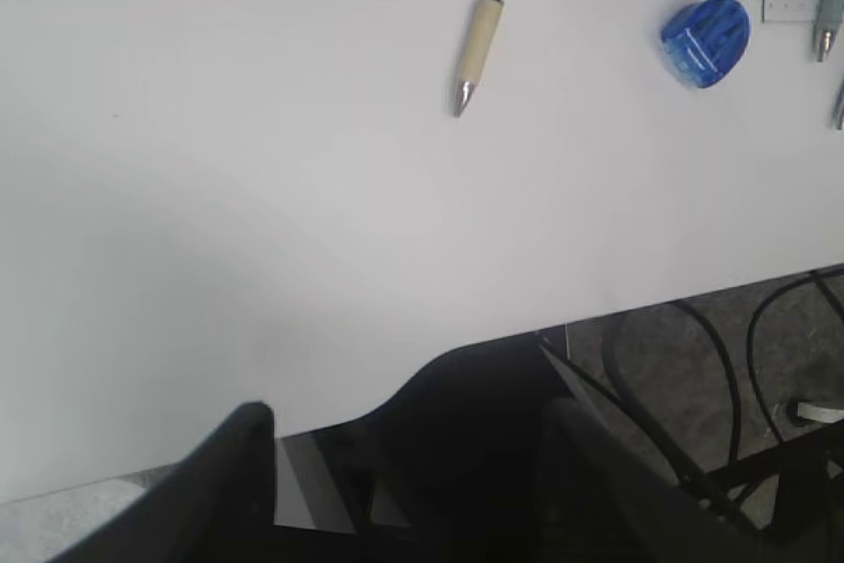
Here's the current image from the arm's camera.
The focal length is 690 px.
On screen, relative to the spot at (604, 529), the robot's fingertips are higher.
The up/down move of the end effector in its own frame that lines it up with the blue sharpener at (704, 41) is 0.06 m up.
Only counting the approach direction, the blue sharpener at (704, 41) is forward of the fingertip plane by 0.26 m.
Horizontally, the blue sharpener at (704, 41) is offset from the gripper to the right.
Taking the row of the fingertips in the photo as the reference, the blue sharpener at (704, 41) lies above it.
